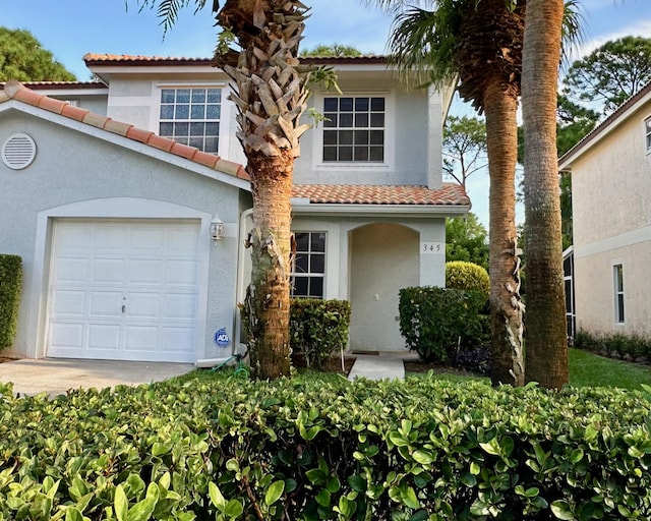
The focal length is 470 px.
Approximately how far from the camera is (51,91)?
1571cm

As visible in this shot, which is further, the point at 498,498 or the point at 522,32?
the point at 522,32

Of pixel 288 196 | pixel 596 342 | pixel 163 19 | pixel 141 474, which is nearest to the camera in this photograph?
pixel 141 474

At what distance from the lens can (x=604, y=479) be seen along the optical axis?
2.52 meters

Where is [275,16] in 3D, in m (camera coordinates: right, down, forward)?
(-0.67, -3.23, 6.29)

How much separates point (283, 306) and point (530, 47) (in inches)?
177

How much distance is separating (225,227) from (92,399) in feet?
25.0

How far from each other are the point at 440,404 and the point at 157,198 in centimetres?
916

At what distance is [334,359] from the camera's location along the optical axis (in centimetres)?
1173

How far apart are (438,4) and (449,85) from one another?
4.80 meters

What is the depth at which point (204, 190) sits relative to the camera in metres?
10.6

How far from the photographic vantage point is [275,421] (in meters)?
2.86

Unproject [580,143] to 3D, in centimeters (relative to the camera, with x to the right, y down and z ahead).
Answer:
(1001, -458, 1862)

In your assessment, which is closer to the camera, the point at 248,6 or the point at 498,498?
the point at 498,498

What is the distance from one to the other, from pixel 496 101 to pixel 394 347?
7853mm

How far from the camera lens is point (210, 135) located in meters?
14.5

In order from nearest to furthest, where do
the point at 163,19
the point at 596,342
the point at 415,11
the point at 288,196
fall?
the point at 288,196
the point at 163,19
the point at 415,11
the point at 596,342

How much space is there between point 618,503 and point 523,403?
75 centimetres

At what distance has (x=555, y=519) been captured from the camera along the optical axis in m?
2.60

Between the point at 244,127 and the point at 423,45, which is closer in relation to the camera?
the point at 244,127

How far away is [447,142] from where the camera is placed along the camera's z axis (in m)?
42.5

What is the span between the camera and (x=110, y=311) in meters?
10.7

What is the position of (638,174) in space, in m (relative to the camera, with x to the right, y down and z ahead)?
(9.83, -2.70, 14.90)
